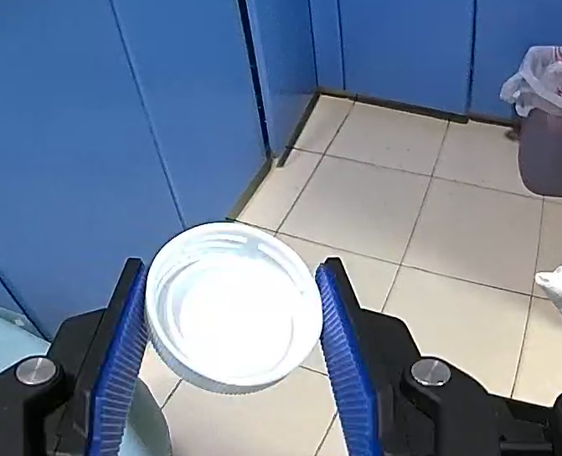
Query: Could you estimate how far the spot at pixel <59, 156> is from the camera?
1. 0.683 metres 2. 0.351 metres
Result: 1. 0.683 metres
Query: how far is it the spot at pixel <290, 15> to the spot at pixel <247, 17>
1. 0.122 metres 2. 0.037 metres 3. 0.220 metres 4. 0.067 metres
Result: 3. 0.220 metres
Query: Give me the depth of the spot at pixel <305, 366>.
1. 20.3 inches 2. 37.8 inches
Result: 2. 37.8 inches
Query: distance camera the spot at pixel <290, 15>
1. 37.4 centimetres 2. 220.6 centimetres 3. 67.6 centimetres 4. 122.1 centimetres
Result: 4. 122.1 centimetres
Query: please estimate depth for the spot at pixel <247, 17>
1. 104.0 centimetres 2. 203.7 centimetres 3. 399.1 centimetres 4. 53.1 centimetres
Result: 1. 104.0 centimetres
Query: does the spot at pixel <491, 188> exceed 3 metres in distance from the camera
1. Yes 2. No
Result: 2. No
